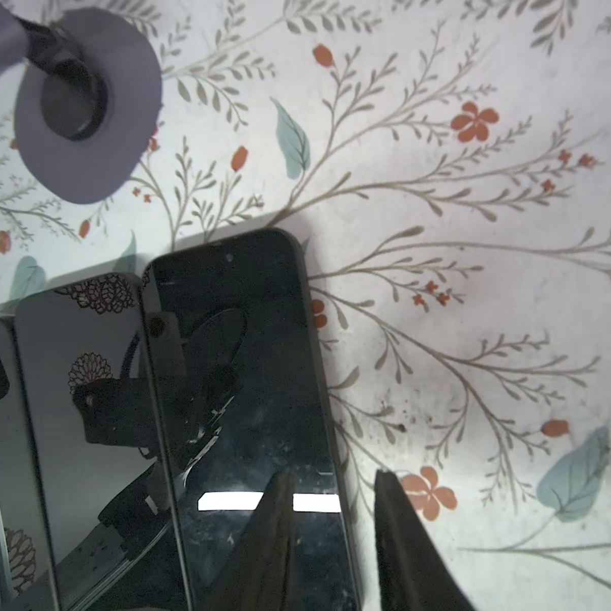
Prompt: How do I reposition the tool tip sideways and up or down so it's aimed at the dark phone seen at (x=244, y=274)? Answer in inches.
Response: Left: 1.3 inches, up: 1.4 inches.

Prompt: what's the forward distance to the dark phone seen at (x=244, y=274) from the fingertips along the gripper's pointing direction
Answer in inches.
Response: 2.4 inches.

